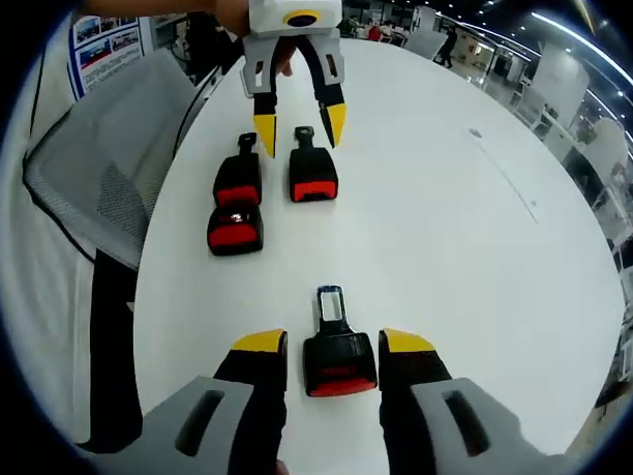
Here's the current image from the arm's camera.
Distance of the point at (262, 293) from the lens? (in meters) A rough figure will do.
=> ~0.18 meters.
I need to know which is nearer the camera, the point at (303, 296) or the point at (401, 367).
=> The point at (401, 367).
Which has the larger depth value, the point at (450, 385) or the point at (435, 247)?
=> The point at (435, 247).
